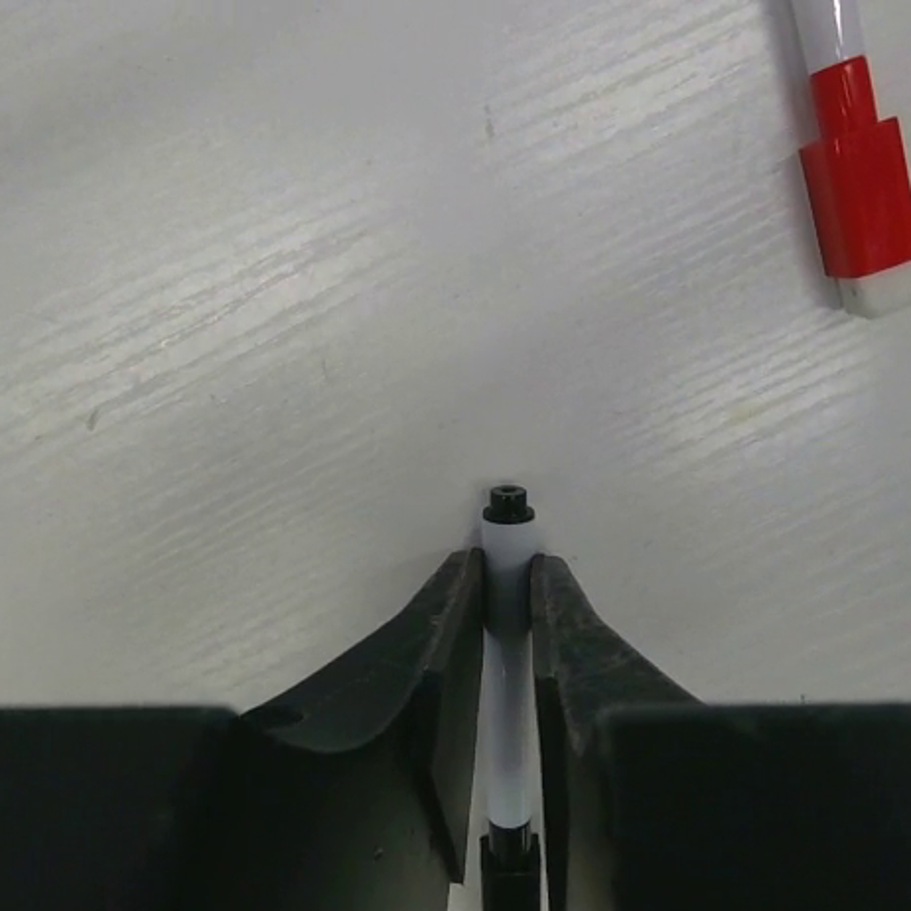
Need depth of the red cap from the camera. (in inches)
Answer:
roughly 4.9 inches
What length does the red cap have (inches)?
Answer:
roughly 1.3 inches
